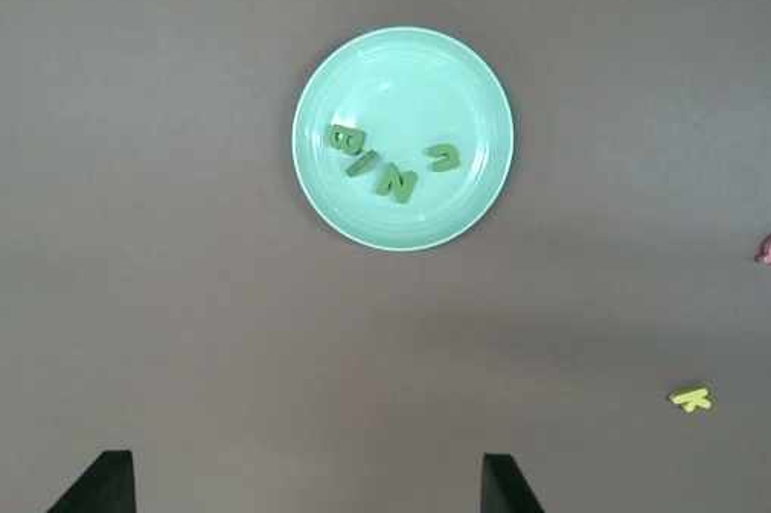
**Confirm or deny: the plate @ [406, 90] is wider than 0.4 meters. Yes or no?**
no

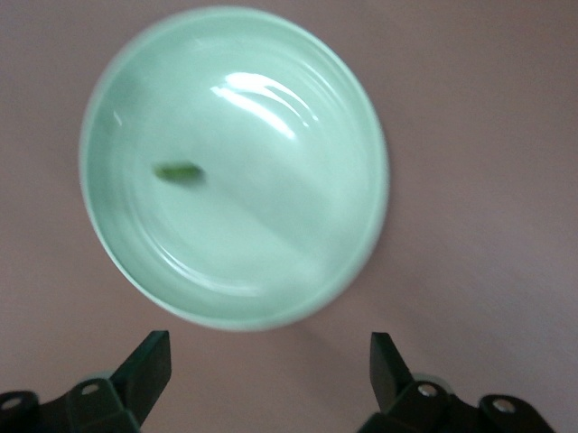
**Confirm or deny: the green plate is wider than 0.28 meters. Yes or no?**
no

